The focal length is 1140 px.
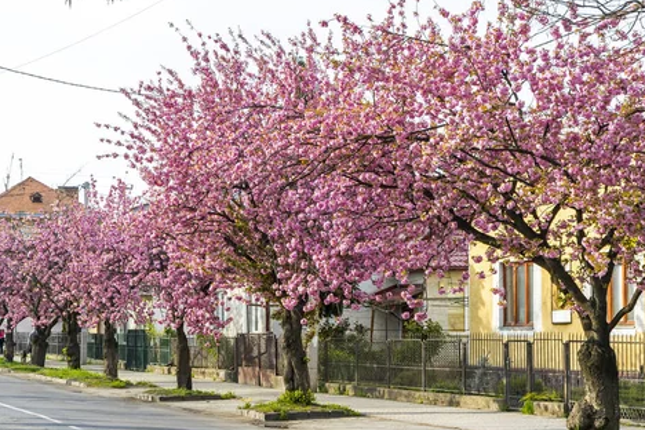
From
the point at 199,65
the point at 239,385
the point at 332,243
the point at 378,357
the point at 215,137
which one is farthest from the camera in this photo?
the point at 239,385

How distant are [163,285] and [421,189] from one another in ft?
50.0

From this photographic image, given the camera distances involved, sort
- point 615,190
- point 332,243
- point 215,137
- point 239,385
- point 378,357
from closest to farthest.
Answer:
point 615,190, point 332,243, point 215,137, point 378,357, point 239,385

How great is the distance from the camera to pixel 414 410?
25549mm

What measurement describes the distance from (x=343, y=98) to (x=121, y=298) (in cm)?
1914

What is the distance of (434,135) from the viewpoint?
48.8 ft

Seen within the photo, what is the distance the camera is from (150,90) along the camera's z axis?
26.3 m

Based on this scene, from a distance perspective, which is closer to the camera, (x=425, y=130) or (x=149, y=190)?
(x=425, y=130)

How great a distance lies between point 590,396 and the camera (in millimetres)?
15287

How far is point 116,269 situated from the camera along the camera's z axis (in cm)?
3368

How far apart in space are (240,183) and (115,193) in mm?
19154

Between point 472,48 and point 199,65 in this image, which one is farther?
point 199,65

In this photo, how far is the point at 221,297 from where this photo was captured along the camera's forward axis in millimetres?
31623

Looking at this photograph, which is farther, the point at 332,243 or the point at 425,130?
the point at 332,243

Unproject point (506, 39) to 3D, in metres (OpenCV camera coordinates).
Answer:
(2.41, -2.30, 14.95)

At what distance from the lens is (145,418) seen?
2368 cm

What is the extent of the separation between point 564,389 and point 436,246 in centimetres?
761

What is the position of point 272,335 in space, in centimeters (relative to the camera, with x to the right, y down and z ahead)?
(-160, 384, 3631)

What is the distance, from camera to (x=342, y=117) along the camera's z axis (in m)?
14.9

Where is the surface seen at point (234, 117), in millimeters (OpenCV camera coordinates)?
(-1727, -1917, 22421)

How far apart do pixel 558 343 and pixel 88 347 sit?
128ft

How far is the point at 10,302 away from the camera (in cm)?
4901

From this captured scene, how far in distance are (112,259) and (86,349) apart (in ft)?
74.6
